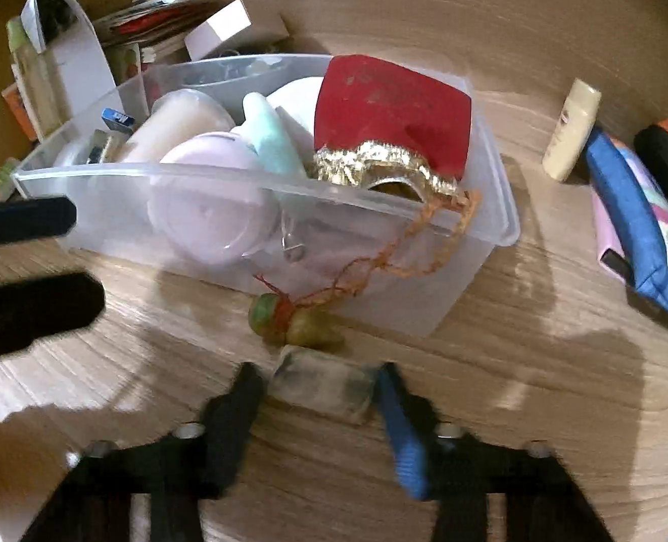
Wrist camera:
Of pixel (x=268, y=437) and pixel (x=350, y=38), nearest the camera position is pixel (x=268, y=437).
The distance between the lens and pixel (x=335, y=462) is 10 cm.
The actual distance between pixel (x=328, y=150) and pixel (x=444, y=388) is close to 11 cm.
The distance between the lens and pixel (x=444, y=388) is 12 cm.
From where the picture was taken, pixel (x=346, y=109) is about 12 cm away.
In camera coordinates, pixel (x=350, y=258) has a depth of 10 cm.
